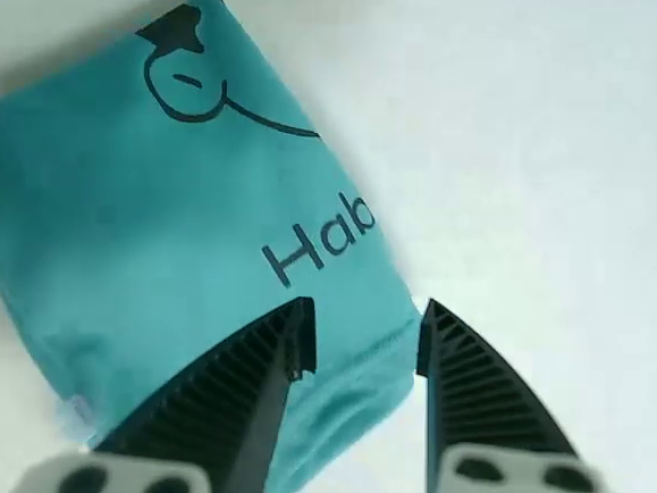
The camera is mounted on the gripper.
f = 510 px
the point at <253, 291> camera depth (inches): 7.7
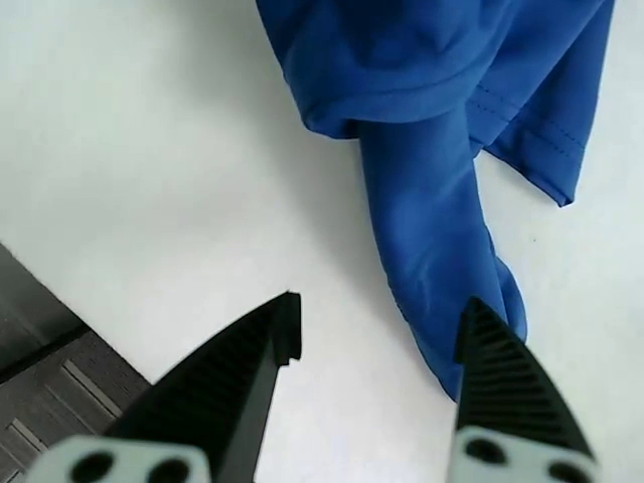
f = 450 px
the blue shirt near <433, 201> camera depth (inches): 6.6
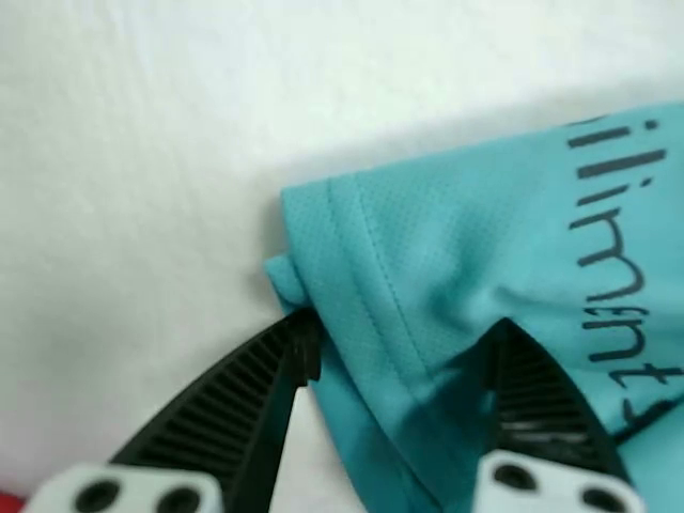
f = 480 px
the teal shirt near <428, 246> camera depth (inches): 4.1
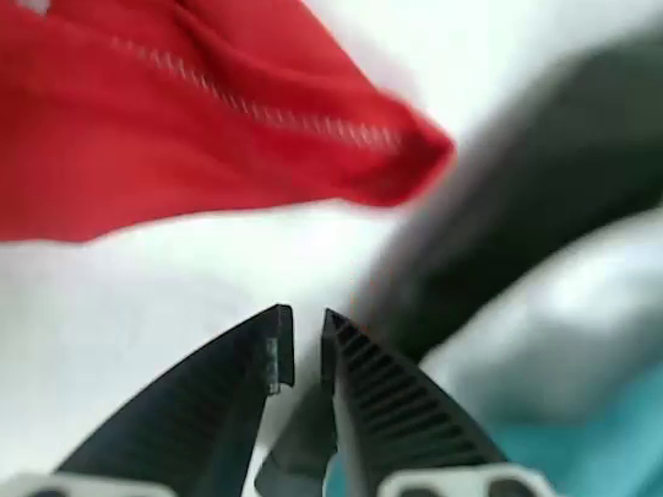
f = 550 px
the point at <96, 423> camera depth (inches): 7.0
